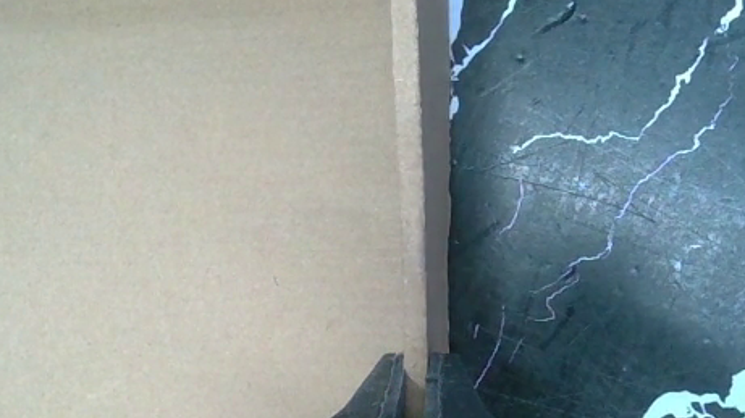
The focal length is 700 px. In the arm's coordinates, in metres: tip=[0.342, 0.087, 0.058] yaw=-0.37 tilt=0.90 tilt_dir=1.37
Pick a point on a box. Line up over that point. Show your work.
Box: pixel (107, 86)
Where the gripper would land: (452, 353)
Error right in the image ≈ -0.100 m
Error up in the image ≈ 0.076 m
Image right, in the arm's axes = (cos(yaw), sin(yaw)) = (cos(-0.37), sin(-0.37)) = (0.932, -0.362)
Image up, in the arm's axes = (-sin(yaw), cos(yaw)) = (0.362, 0.932)
Move = error right * image right + error up * image up = -0.100 * (0.932, -0.362) + 0.076 * (0.362, 0.932) = (-0.066, 0.107) m
Goal = tip + move = (0.342, 0.087) + (-0.066, 0.107) = (0.276, 0.194) m
Distance to move = sqrt((-0.066)^2 + 0.107^2) = 0.126 m
Lined up already (within 0.02 m)? 0.126 >= 0.02, so no
